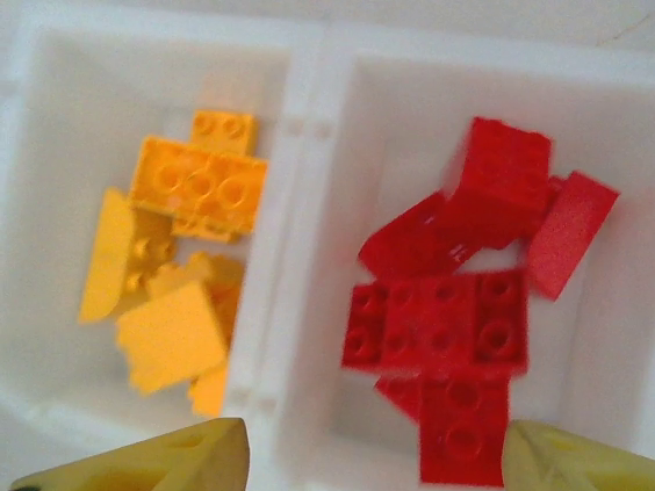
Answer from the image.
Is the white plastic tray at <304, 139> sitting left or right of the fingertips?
Left, judging by the image.
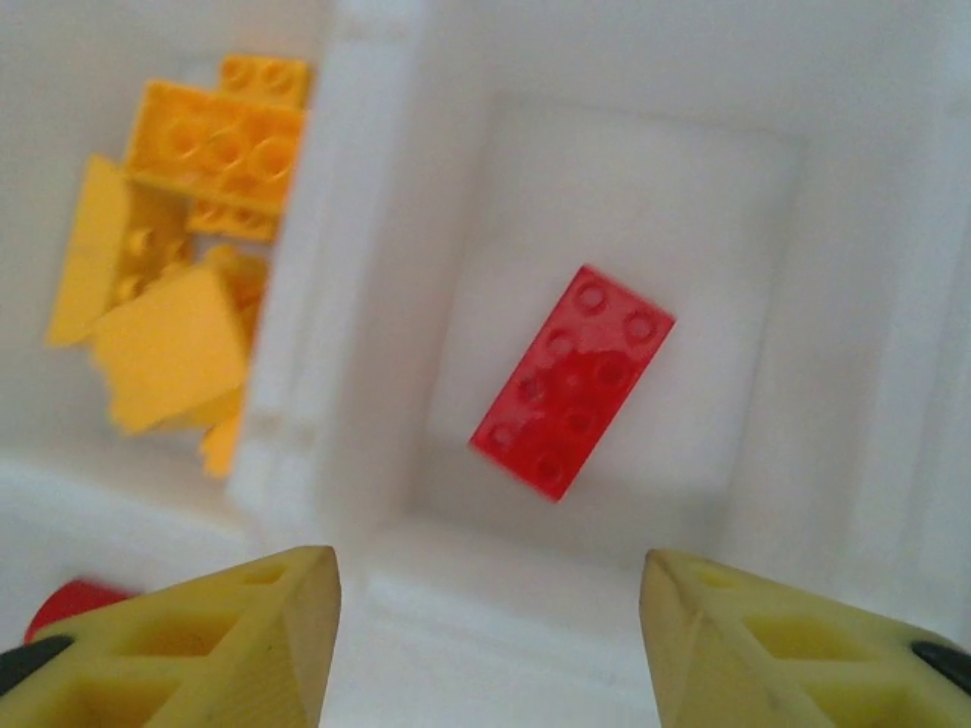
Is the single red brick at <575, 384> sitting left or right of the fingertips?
Right, judging by the image.
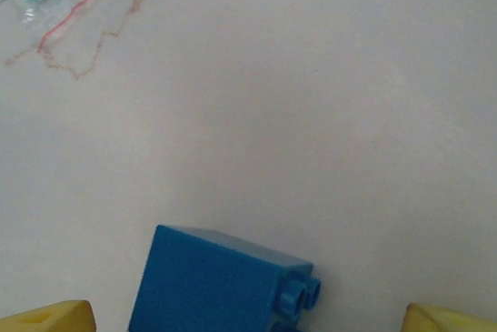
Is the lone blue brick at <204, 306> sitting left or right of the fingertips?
Left, judging by the image.
